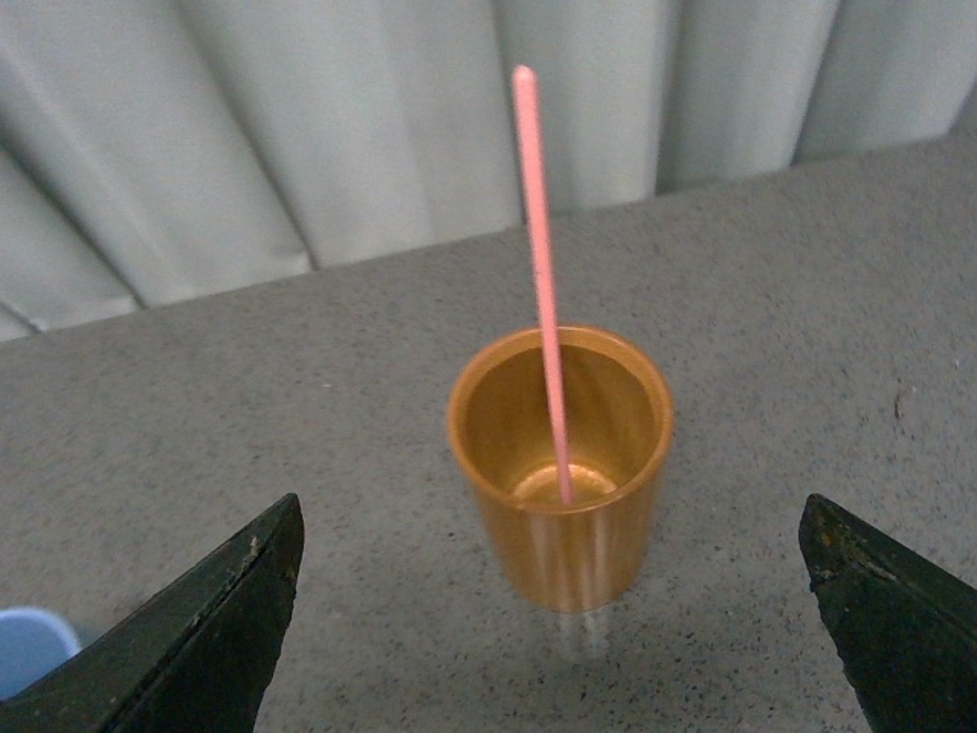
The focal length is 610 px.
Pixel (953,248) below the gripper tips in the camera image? No.
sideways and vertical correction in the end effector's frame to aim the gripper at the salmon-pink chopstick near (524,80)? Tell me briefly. Move 3mm to the right and 54mm up.
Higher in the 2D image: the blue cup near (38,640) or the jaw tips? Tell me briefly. The jaw tips are higher in the 2D image.
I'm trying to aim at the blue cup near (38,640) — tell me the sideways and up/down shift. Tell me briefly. It needs 183mm to the left and 137mm down.
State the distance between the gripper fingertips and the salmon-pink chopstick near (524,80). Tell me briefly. I'd put it at 154mm.
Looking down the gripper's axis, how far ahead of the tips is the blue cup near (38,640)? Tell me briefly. About 74mm, forward only.
